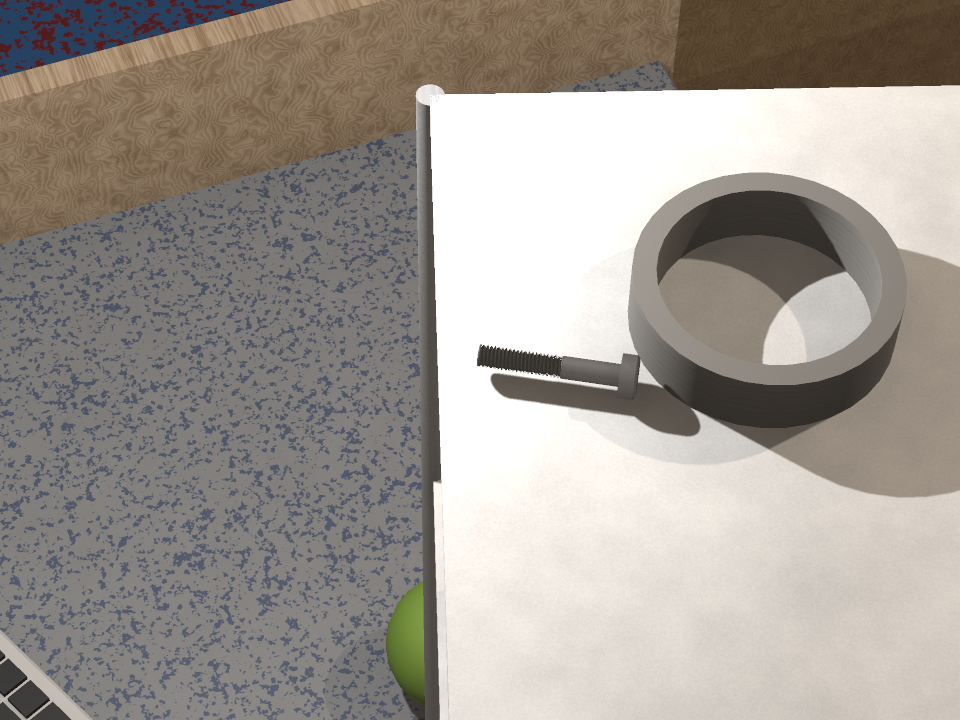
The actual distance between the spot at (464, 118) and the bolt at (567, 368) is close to 128 mm.
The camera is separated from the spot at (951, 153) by 871 mm.
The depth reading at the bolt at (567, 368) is 796 mm.
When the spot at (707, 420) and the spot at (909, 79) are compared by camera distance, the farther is the spot at (909, 79).
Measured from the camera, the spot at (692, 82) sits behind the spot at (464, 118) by 1450 mm.
